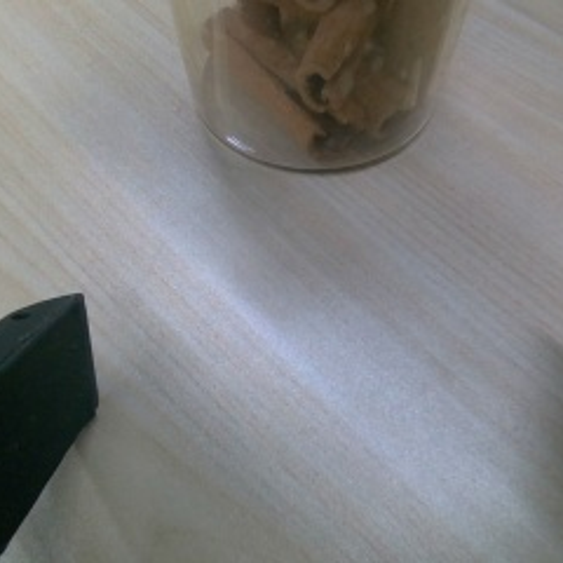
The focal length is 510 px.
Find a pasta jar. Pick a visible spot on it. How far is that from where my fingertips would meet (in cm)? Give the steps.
Where the fingertips would meet: pixel (335, 310), depth ≈ 11.2 cm
Pasta jar: pixel (315, 71), depth ≈ 9.9 cm
Forward = object depth - fingertip depth = 9.9 - 11.2 = -1.3 cm
Right of the fingertips ≈ -0.5 cm
Down from the fingertips ≈ -4.7 cm
Total distance = sqrt(forward^2 + right^2 + down^2) = sqrt((-1.3)^2 + (-0.5)^2 + (-4.7)^2) = 4.9 cm
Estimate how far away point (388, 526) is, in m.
0.09
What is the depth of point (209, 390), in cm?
9.7
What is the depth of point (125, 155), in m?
0.12
